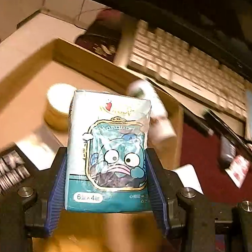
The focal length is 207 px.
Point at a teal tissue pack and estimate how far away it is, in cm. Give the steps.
Position in the image: (108, 151)
Edge pixels: (67, 151), (146, 152)
Size in the image = √((146 - 67)² + (152 - 151)²) = 79 px
True size ≈ 4.4 cm
Distance from the camera = focal length × true size / size in the image = 207 × 4.4 / 79 = 11.5 cm
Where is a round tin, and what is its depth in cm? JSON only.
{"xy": [59, 107], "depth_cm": 19.8}
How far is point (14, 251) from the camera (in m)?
0.047
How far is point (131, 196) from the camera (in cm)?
10.3
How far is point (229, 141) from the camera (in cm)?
30.7
